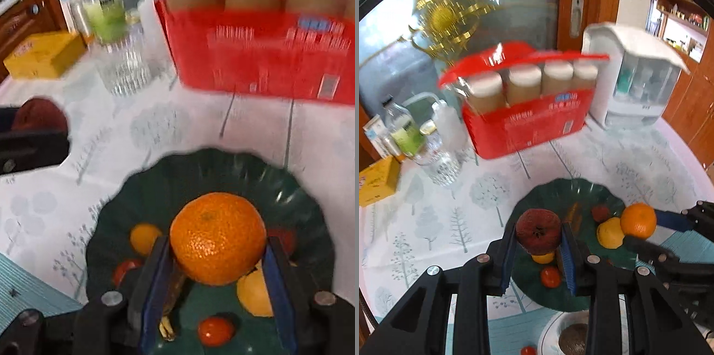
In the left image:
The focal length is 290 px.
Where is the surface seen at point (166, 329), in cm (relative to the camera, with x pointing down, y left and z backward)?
(13.7, 1.4, -23.3)

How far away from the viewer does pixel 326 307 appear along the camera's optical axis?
6.8 centimetres

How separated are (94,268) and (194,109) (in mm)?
245

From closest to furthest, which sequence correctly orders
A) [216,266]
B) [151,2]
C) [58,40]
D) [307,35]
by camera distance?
[216,266]
[307,35]
[151,2]
[58,40]

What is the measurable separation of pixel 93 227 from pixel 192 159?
14.0 cm

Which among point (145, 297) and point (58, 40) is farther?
point (58, 40)

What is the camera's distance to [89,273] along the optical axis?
0.879 feet

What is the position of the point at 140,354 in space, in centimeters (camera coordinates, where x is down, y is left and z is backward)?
(4.9, 1.2, -6.8)

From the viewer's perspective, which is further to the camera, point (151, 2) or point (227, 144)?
point (151, 2)

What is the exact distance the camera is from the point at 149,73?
44.1cm

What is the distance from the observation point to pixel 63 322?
73 millimetres

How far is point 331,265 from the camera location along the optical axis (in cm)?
22.2

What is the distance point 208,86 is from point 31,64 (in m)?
0.381

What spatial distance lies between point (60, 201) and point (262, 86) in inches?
12.00

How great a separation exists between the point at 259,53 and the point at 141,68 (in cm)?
19.1

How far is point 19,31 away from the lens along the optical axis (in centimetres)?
121.4

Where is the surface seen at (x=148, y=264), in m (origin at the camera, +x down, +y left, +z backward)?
(0.031, 0.011, -0.099)

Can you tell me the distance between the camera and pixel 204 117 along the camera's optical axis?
37.7 centimetres

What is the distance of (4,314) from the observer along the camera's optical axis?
0.927ft

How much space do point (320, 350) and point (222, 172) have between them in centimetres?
25.5

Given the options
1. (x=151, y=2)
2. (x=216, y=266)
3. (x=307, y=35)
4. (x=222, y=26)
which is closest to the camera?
(x=216, y=266)

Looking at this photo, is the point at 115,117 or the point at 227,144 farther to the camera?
the point at 115,117

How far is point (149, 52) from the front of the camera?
16.82 inches
